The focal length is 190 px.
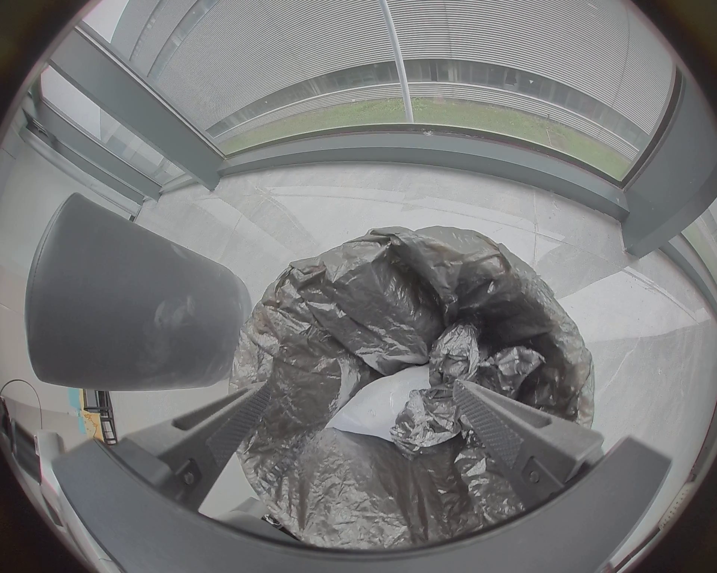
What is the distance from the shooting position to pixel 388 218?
369 mm

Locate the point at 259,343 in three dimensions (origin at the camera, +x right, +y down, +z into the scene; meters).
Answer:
(-0.065, 0.037, 0.118)

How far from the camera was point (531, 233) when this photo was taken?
27.4 centimetres

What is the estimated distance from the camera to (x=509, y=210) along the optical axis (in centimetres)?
29.7

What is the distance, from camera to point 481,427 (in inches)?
2.50

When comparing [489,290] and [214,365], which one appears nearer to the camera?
[489,290]

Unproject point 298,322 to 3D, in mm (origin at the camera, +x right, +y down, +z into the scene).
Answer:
(-38, 23, 123)

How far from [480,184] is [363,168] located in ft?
0.890

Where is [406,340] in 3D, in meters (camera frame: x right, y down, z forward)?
(0.035, 0.038, 0.134)

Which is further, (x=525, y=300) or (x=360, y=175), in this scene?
(x=360, y=175)

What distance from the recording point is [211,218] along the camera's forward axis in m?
0.606

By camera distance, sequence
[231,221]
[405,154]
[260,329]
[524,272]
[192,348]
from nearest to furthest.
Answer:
[524,272] < [260,329] < [192,348] < [405,154] < [231,221]

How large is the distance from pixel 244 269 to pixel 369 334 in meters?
0.452

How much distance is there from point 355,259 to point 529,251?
1.146 ft

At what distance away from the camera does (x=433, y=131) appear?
347mm

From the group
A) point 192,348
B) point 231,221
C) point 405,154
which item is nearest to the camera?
point 192,348

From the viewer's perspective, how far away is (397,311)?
119 mm

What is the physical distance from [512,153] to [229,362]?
0.743 meters

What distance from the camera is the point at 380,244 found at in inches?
4.16

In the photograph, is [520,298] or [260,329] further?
[260,329]

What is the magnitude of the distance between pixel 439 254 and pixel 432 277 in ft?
0.048

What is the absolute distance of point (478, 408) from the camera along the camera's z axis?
6.7 cm

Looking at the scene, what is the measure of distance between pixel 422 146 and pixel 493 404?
463 mm
